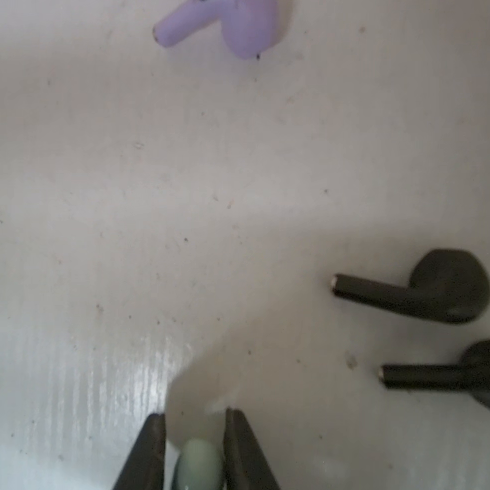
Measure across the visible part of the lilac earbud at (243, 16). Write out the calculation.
True size ≈ 2.6 cm
Endpoints: (178, 7), (281, 22)
Apparent size = √((281 - 178)² + (22 - 7)²) = 104 px
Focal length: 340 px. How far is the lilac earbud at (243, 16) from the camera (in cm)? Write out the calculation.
Depth = focal length × true size / apparent size = 340 × 2.6 / 104 = 8.5 cm
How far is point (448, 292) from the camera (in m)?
0.076
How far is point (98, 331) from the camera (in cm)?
10.4
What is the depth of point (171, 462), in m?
0.102
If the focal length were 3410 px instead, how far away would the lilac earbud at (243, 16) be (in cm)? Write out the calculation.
Depth = focal length × true size / apparent size = 3410 × 2.6 / 104 = 85.2 cm
